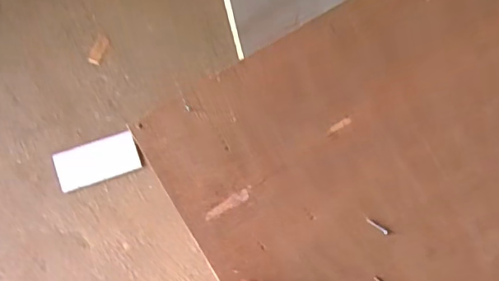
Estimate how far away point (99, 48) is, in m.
1.291
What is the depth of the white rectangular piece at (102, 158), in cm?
125.3
